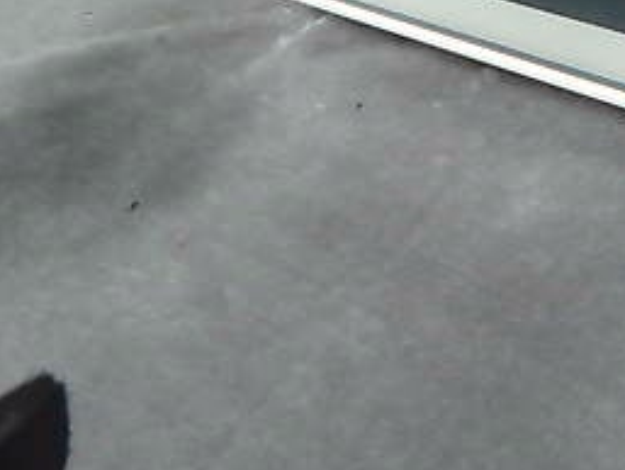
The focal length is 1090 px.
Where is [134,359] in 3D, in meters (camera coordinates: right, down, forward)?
(-0.076, 0.053, 0.497)

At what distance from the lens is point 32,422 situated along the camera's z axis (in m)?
0.120

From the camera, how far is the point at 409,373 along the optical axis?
1.453 feet

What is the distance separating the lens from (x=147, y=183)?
0.564 meters

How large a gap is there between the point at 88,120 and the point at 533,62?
25.5cm

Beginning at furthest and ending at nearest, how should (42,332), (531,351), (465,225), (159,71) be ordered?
1. (159,71)
2. (42,332)
3. (465,225)
4. (531,351)

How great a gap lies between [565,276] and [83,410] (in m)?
0.212

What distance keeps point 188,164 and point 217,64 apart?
71 mm

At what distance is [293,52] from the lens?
589mm

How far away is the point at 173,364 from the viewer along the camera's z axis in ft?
1.603

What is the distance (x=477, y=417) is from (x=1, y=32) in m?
0.418

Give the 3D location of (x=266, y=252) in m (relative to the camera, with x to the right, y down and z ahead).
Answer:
(-0.021, 0.008, 0.509)

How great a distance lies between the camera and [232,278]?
507 millimetres

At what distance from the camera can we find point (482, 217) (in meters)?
0.476

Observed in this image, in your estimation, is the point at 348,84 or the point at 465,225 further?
the point at 348,84

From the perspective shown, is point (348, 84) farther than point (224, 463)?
Yes

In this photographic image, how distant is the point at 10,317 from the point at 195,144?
4.72 inches

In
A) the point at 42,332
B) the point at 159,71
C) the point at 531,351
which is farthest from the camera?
the point at 159,71

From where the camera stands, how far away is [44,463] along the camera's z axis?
0.124 meters

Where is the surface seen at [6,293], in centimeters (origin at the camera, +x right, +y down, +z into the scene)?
(-14.5, 2.7, 55.1)

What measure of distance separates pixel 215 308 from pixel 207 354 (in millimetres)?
24

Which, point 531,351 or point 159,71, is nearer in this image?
point 531,351

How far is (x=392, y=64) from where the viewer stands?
55.6 centimetres
